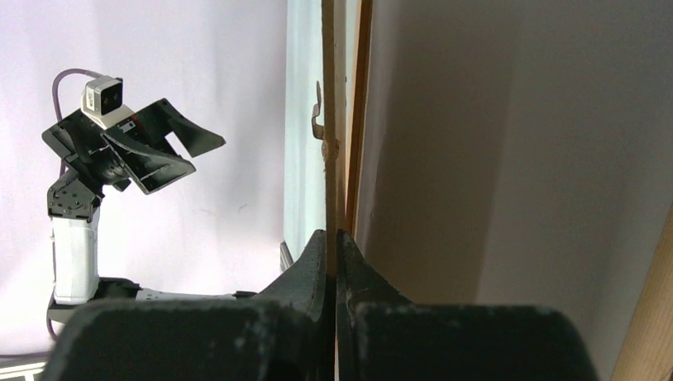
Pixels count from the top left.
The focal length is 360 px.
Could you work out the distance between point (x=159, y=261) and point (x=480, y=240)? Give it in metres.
1.004 metres

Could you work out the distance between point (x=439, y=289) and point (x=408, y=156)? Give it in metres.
0.112 metres

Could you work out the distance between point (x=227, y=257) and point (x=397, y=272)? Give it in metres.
0.838 metres

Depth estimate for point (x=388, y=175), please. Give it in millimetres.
339 millimetres

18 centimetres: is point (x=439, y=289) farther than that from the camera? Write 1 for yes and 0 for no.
1

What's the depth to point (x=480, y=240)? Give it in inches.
8.6 inches

